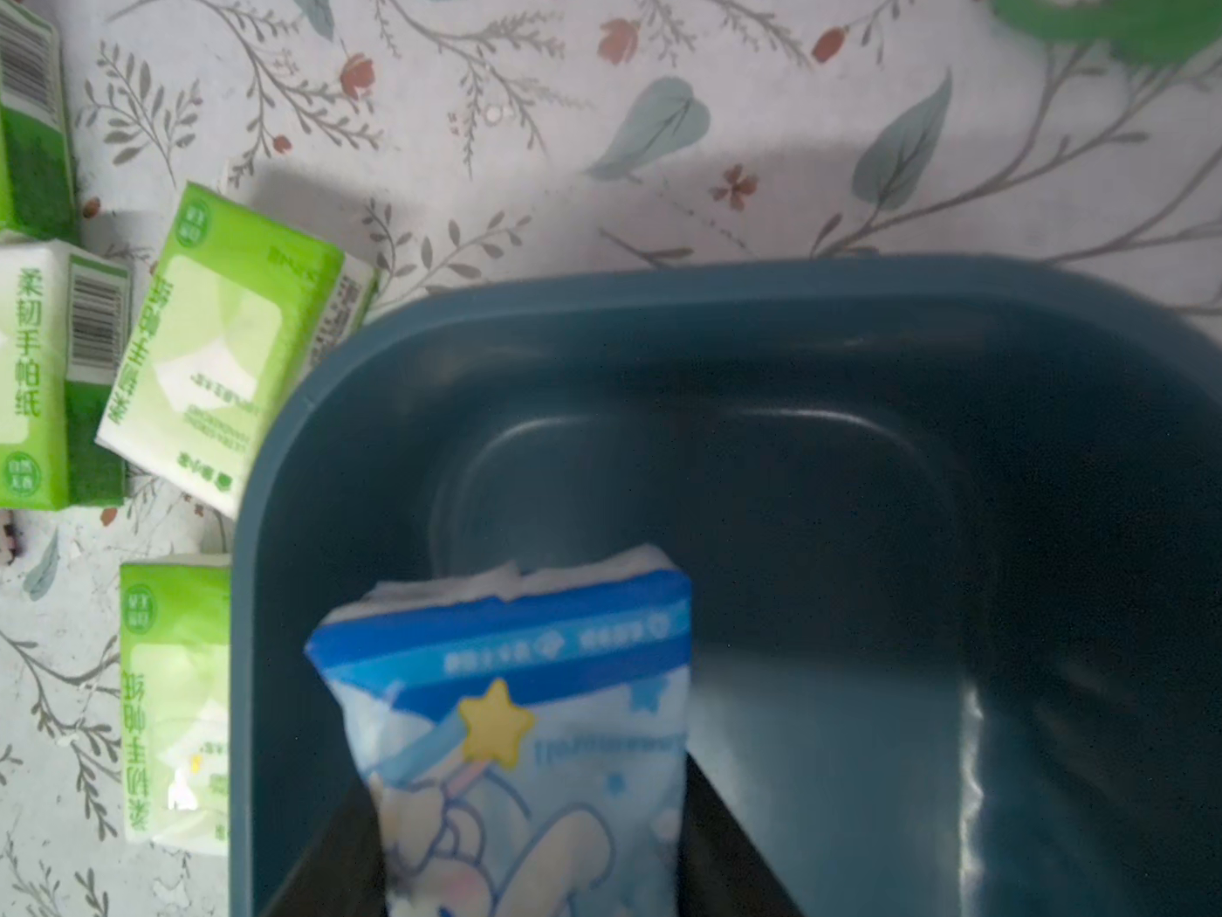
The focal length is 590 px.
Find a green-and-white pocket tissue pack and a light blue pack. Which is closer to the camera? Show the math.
Green-and-white pocket tissue pack: at (260, 296), depth ≈ 15.1 cm
Light blue pack: at (511, 686), depth ≈ 6.9 cm
Compare the depths: 6.9 < 15.1
Closer to the camera: light blue pack
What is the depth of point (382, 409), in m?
0.120
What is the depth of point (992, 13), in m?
0.136
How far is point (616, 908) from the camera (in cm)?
7.0
